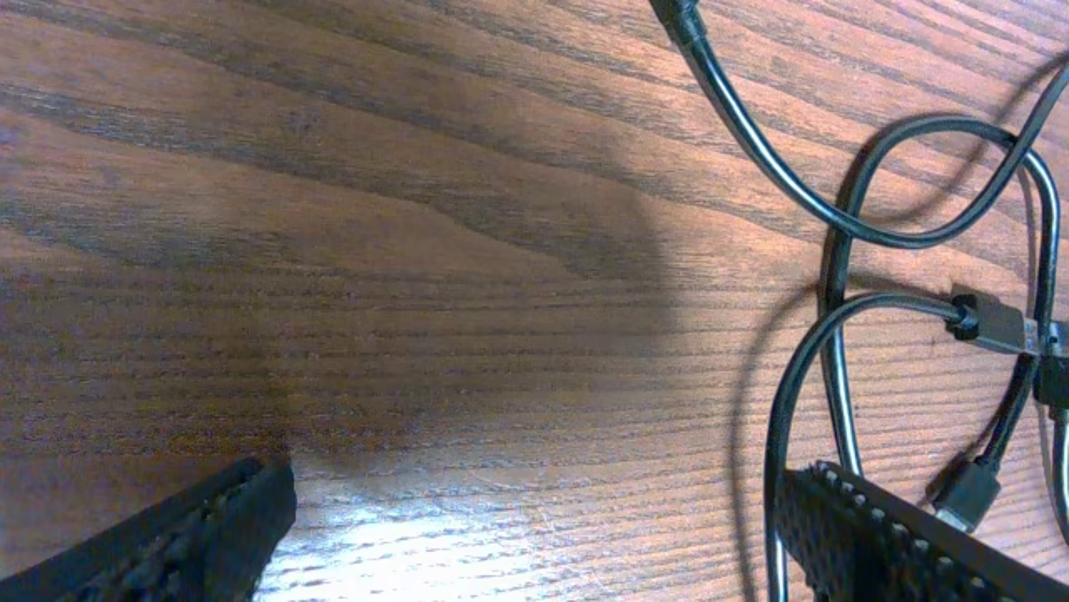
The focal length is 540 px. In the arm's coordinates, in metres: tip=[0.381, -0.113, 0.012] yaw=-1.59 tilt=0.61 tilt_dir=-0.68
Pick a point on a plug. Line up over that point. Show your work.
Plug: pixel (962, 502)
Spot straight below the gripper: (494, 462)
Error right in the image ≈ 0.153 m
Error up in the image ≈ -0.027 m
Image right, in the arm's axes = (cos(yaw), sin(yaw)) = (cos(-1.59), sin(-1.59)) = (-0.019, -1.000)
Image up, in the arm's axes = (-sin(yaw), cos(yaw)) = (1.000, -0.019)
Move = error right · image right + error up · image up = 0.153 · (-0.019, -1.000) + (-0.027) · (1.000, -0.019) = (-0.030, -0.152) m
Target = tip + move = (0.381, -0.113) + (-0.030, -0.152) = (0.351, -0.265) m
Length of the move = √((-0.030)² + (-0.152)²) = 0.155 m
Already lined up (within 0.02 m)? 0.155 ≥ 0.02, so no
